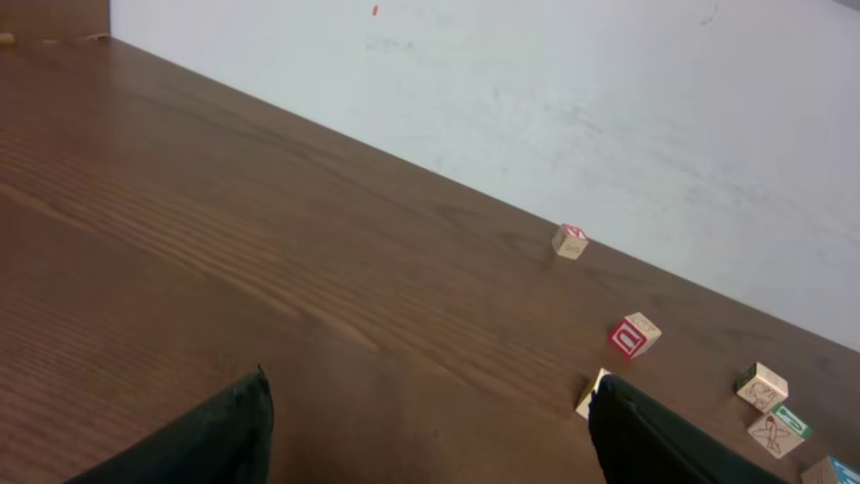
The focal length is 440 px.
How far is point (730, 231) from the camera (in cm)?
57.7
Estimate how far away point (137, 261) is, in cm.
30.5
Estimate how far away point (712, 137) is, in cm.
53.0
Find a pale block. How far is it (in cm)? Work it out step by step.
Position in the image: (762, 387)
Edges: (752, 403), (774, 373)
Size in pixels = sqrt((774 - 752)^2 + (403 - 373)^2) = 37 px
Actual size: about 3.6 cm
Depth = focal length * actual size / size in pixels = 440 * 3.6 / 37 = 42.8 cm
